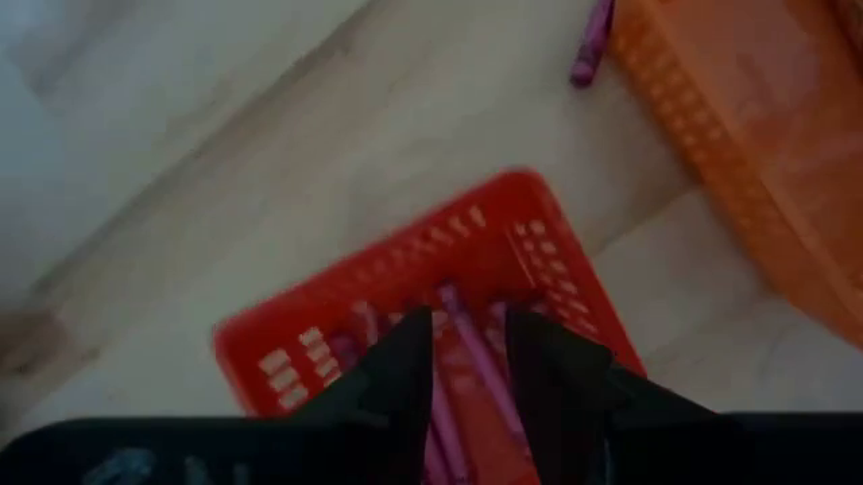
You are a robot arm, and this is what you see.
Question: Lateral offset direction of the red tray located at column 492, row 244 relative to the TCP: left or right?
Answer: Right.

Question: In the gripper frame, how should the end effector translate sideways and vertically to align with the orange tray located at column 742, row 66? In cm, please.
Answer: Right by 10.6 cm / up by 6.4 cm.

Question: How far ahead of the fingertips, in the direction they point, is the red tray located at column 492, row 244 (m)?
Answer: 0.065 m.

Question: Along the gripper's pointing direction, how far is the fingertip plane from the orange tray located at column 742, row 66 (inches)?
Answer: 3.2 in.

